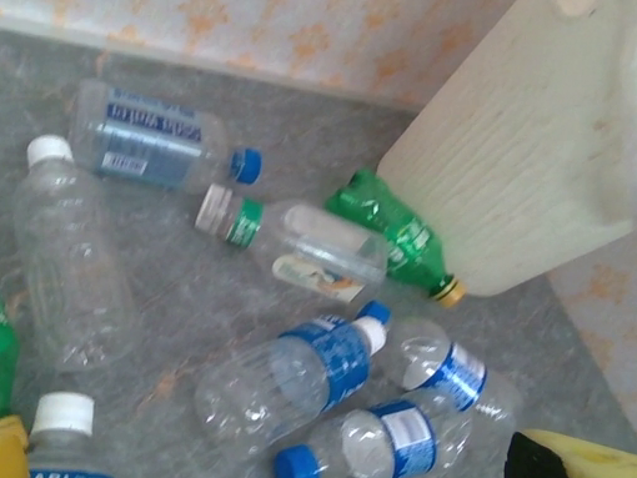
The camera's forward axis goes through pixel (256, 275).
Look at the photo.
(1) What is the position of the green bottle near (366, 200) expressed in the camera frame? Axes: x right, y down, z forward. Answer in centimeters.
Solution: (10.6, -7.2, 47.0)
